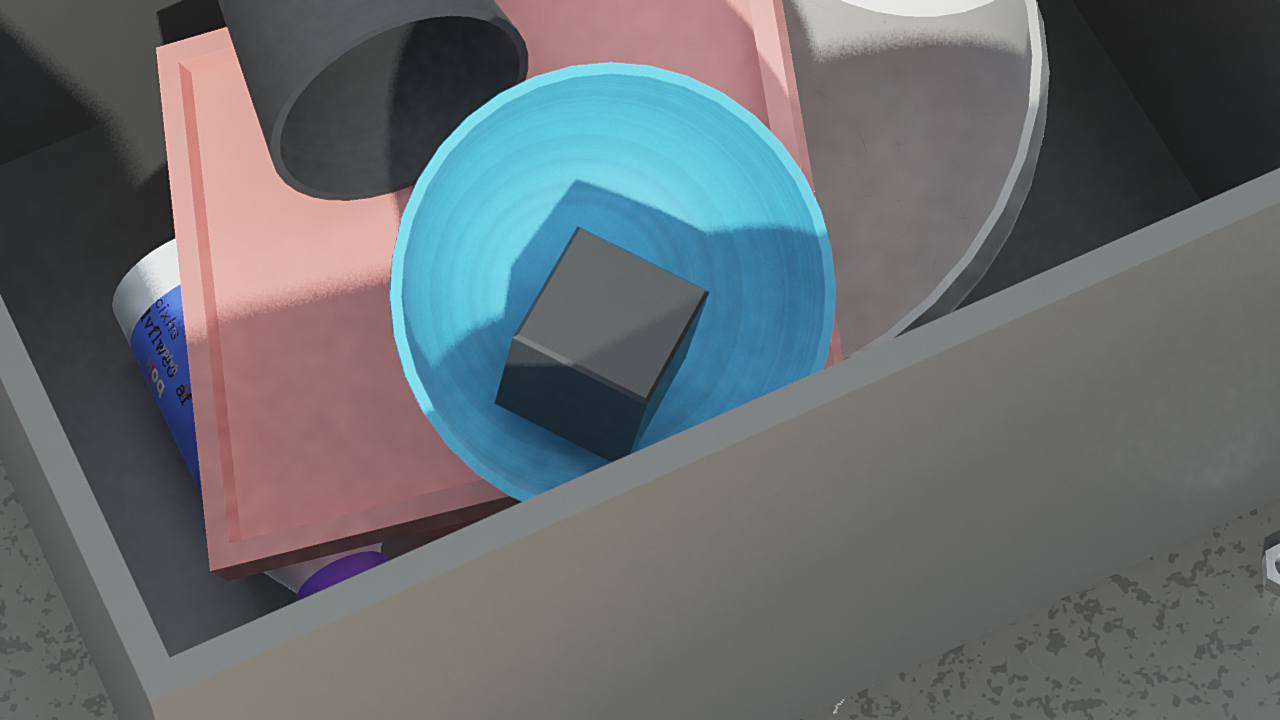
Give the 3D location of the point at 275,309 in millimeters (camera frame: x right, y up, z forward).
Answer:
(-111, 15, 1134)

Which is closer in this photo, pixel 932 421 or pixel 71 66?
pixel 932 421

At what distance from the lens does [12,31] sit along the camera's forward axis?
3.845 feet

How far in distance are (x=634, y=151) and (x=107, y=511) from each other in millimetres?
227

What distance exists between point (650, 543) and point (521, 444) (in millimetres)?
90

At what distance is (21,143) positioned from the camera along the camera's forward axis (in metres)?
1.227

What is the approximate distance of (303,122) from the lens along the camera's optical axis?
3.681 ft

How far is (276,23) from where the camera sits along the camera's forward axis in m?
1.075

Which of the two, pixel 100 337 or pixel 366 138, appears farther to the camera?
pixel 100 337

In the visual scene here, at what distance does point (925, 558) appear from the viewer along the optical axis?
107.8cm

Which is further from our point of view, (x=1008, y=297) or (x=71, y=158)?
(x=71, y=158)

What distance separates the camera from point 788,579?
1.041 metres

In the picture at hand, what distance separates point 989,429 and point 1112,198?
0.755 ft

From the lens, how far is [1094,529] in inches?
44.26

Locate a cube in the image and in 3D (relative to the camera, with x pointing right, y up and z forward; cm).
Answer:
[600, 346], at (-1.1, 0.4, 101.5)

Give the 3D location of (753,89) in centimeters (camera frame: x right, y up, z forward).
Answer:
(3.4, 8.0, 110.2)

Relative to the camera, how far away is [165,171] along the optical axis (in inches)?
48.48

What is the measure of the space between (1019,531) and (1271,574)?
0.355 ft
